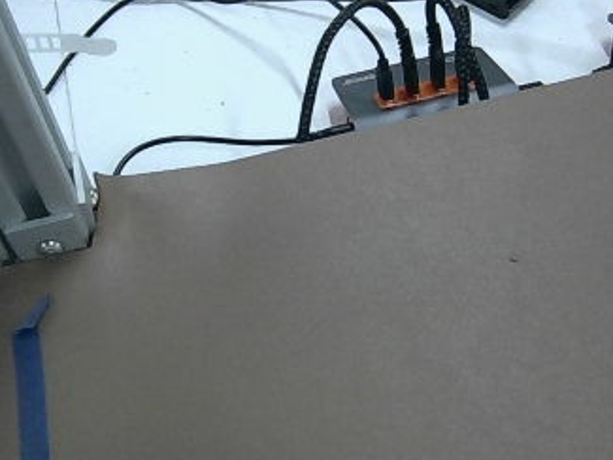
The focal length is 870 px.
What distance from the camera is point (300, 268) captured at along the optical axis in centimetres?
33.6

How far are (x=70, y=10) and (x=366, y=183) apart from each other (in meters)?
0.316

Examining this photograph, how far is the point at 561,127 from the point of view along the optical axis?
369mm

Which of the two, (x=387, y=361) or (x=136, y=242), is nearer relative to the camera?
(x=387, y=361)

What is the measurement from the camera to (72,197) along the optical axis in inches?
12.56

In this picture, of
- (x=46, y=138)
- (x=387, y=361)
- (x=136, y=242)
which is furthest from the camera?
(x=136, y=242)

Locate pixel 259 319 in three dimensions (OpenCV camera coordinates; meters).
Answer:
(-0.018, 0.033, 0.326)

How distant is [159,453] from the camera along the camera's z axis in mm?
300

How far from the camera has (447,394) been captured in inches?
12.08

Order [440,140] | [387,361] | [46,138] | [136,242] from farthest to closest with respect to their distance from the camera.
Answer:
[440,140]
[136,242]
[387,361]
[46,138]

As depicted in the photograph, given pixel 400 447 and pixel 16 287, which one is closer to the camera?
pixel 400 447

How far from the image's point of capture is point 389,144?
36.8 centimetres

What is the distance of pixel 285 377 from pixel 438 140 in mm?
123

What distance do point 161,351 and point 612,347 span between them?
161mm

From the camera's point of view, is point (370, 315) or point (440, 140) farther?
point (440, 140)

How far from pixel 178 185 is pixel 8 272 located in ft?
0.244

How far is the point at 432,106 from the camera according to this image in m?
0.477

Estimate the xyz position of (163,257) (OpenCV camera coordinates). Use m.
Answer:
(-0.056, 0.011, 0.341)

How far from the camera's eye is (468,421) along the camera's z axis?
0.301 meters

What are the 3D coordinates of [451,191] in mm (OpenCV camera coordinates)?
(59, -16, 353)

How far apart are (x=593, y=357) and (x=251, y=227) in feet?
0.445

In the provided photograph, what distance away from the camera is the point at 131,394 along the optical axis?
0.311 meters

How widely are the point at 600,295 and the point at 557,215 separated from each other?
37 millimetres
